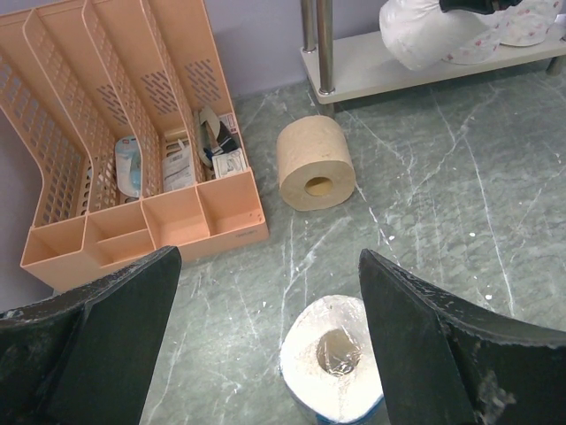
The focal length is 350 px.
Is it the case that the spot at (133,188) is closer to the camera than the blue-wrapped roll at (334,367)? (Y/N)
N

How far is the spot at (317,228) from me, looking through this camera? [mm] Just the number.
531

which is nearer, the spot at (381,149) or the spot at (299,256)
spot at (299,256)

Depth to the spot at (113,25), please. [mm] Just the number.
539

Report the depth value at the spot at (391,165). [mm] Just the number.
590

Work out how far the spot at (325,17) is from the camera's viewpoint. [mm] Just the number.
531

